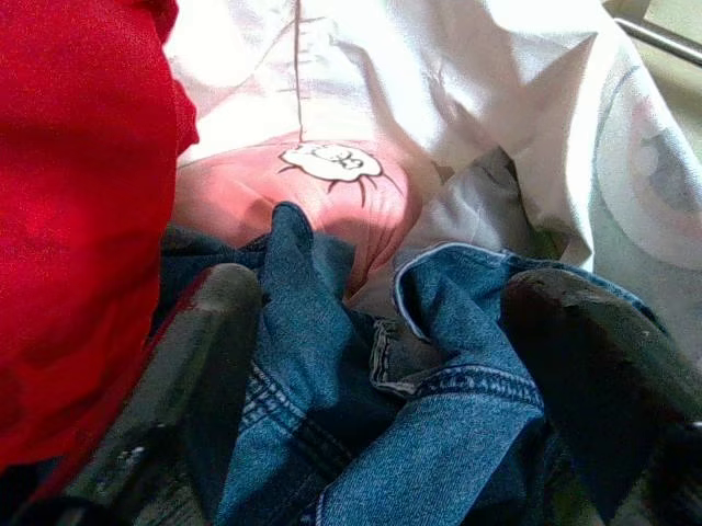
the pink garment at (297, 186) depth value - 0.312 m.
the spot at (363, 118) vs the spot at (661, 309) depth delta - 0.161 m.
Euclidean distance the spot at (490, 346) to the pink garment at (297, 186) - 0.192 m.
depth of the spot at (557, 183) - 0.227 m.
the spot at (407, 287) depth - 0.187 m.
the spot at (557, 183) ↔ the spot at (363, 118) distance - 0.173 m.
